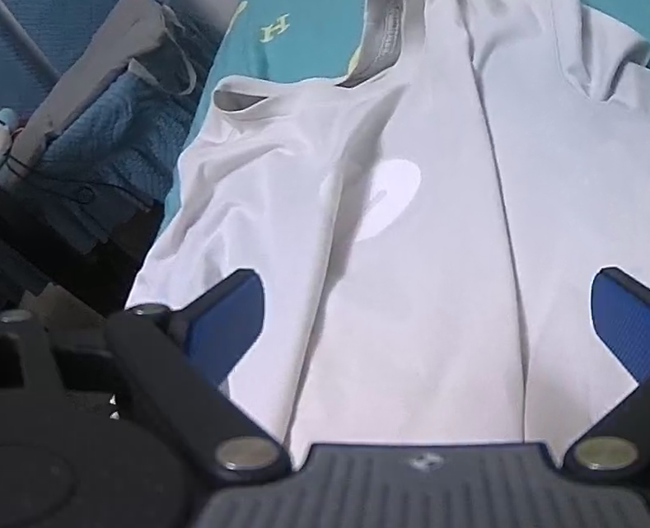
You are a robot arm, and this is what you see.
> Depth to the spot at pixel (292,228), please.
Roughly 15.5 inches from the viewpoint.
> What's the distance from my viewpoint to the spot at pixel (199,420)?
Depth: 2.8 inches.
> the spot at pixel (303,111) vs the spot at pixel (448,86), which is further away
The farther one is the spot at pixel (303,111).
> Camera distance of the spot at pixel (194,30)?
It's roughly 45.4 inches from the lens.
